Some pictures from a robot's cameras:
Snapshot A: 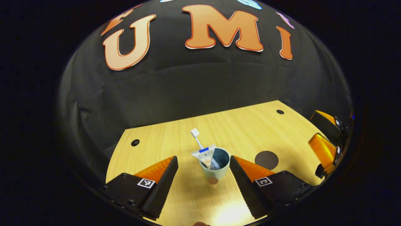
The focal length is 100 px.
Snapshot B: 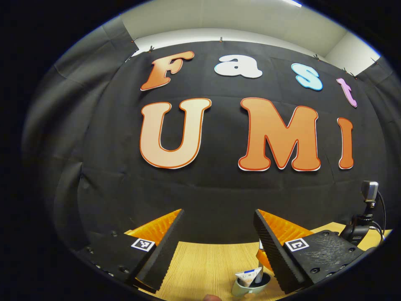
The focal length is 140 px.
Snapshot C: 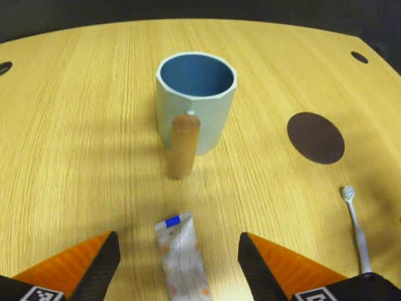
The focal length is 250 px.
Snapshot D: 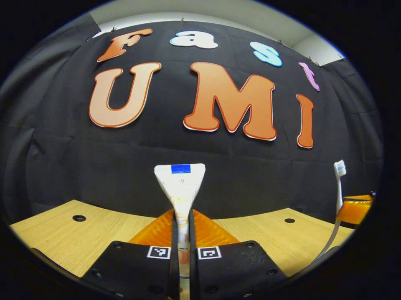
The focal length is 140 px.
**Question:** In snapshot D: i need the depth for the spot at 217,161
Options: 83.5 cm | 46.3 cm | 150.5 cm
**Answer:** 46.3 cm

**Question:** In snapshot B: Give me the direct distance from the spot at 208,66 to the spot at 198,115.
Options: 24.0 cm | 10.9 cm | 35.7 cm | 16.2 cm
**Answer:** 35.7 cm

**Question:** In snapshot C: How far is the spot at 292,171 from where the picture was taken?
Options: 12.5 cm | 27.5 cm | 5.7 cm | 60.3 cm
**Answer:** 27.5 cm

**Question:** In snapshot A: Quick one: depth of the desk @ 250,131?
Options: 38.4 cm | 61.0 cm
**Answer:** 38.4 cm

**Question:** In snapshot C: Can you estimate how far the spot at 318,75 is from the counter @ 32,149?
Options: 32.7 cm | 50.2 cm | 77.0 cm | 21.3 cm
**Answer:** 50.2 cm

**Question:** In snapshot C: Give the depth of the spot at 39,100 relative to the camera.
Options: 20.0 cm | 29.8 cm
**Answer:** 29.8 cm

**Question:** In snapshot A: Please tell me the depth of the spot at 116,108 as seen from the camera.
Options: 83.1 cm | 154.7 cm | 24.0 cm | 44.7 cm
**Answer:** 44.7 cm

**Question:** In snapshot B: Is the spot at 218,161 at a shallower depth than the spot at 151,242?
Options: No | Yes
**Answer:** No

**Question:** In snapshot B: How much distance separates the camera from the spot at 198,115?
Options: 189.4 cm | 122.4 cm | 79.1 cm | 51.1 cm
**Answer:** 51.1 cm

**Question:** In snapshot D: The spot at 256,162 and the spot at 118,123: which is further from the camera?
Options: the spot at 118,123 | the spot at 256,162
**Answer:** the spot at 256,162

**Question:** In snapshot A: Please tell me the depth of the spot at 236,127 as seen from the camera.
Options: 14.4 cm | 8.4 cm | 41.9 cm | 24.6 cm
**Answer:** 41.9 cm

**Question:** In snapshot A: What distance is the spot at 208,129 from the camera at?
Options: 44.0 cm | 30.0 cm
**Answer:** 44.0 cm

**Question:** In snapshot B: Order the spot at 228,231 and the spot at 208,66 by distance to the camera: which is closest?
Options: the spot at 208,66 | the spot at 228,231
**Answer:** the spot at 228,231

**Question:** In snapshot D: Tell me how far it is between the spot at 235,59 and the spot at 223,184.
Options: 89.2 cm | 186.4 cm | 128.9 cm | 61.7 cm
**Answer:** 61.7 cm

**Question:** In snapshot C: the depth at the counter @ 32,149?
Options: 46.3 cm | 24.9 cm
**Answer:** 24.9 cm

